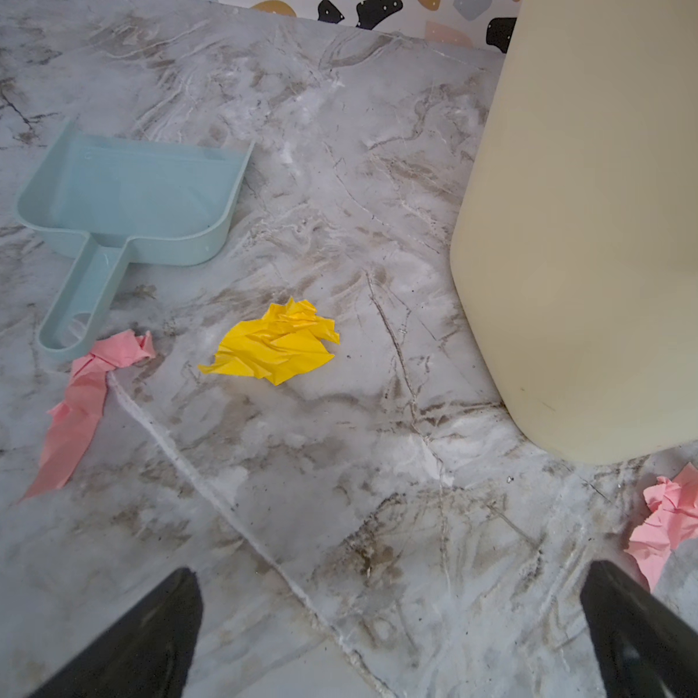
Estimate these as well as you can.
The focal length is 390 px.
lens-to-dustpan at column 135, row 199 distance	269 mm.
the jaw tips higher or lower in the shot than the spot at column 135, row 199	Lower.
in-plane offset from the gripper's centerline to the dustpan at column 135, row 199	Left: 172 mm, up: 63 mm.
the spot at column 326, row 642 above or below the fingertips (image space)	Below.
